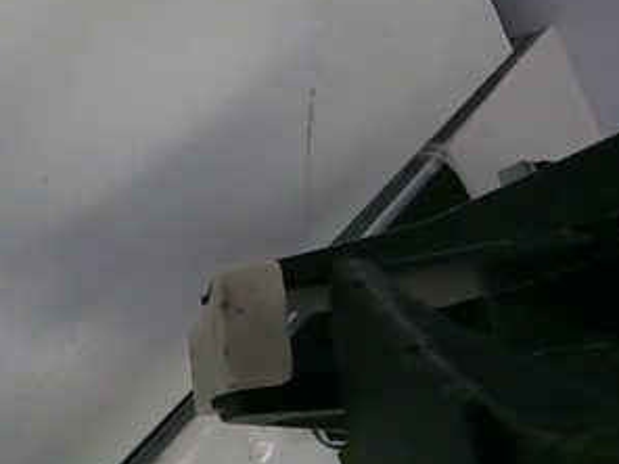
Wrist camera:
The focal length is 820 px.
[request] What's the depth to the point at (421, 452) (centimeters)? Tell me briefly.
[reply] Along the camera's viewing axis, the point at (421, 452) is 9.4 cm out.
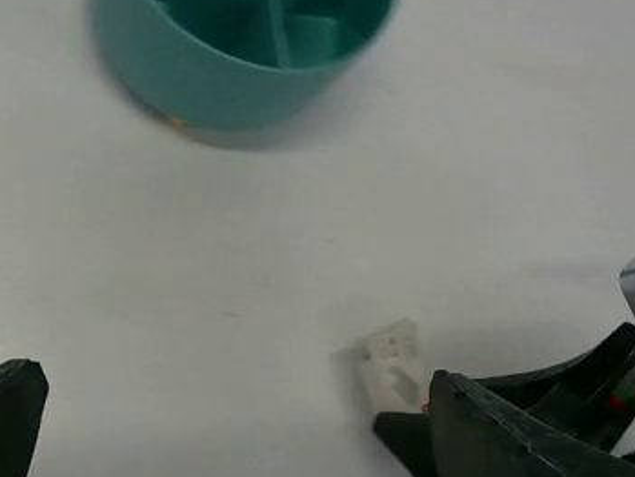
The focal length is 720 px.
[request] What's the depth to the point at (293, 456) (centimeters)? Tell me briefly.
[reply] Along the camera's viewing axis, the point at (293, 456) is 37.9 cm out.
